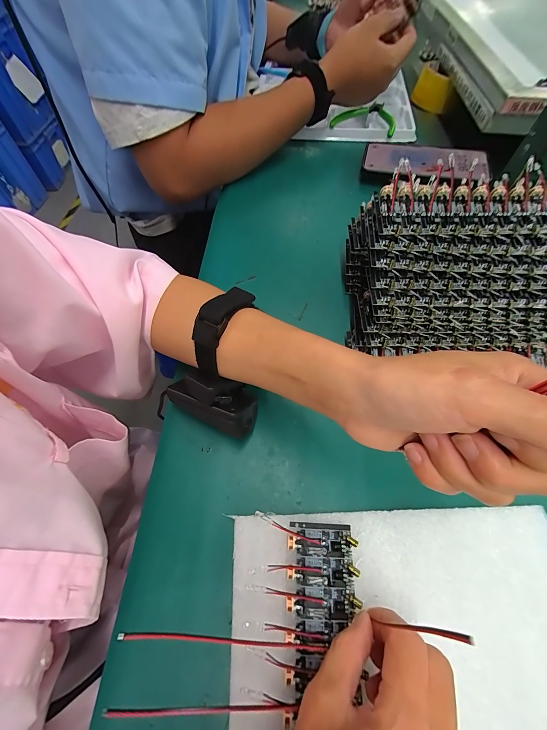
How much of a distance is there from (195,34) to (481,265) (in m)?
0.375

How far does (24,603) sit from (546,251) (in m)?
0.416

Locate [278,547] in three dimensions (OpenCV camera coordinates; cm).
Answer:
(0.3, 12.3, 19.4)

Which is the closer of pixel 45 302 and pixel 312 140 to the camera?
pixel 45 302

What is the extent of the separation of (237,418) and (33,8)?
566mm

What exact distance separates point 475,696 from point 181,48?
0.568 metres

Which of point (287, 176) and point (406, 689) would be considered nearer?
point (406, 689)

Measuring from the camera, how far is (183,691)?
16.8 centimetres

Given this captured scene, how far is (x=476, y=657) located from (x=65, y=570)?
241mm

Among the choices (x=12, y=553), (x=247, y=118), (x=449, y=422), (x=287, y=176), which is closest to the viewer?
(x=449, y=422)

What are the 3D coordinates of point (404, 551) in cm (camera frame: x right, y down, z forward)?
(8.8, 12.5, 19.2)

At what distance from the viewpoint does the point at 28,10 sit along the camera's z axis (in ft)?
1.158

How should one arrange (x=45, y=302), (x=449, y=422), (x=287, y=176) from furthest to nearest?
1. (x=287, y=176)
2. (x=45, y=302)
3. (x=449, y=422)

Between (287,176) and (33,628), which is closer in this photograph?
(33,628)

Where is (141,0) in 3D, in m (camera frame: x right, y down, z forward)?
(-0.122, -0.336, 0.265)

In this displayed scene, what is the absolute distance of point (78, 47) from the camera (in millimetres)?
293

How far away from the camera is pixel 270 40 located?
24.23 inches

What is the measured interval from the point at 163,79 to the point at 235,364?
0.328m

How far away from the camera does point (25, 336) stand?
0.588 ft

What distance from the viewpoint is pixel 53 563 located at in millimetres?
159

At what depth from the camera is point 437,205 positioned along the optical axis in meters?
0.237

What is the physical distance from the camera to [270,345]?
0.173 meters

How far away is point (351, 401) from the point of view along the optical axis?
0.134 meters
